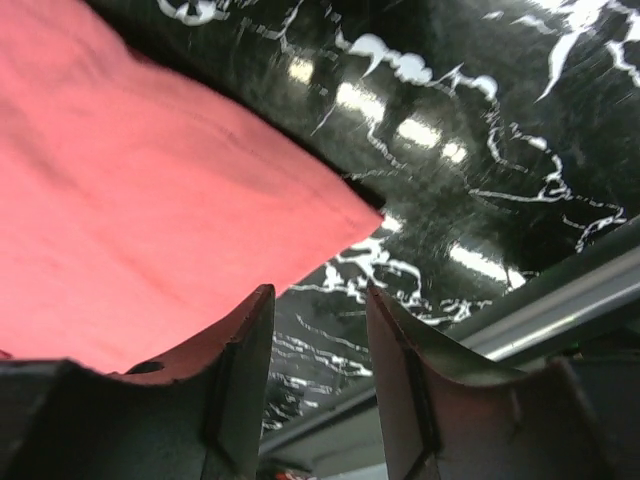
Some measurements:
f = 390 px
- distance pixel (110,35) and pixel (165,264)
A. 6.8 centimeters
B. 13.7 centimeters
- B.
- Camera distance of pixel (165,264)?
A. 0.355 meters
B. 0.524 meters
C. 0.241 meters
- C.
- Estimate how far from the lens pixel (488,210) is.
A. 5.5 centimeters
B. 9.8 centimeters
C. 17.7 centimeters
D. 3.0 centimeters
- C.
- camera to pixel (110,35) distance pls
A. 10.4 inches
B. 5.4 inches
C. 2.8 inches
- B.
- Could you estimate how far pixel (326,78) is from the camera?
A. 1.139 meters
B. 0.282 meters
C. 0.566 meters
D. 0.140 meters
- D.
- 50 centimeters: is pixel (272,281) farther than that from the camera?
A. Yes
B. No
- B.
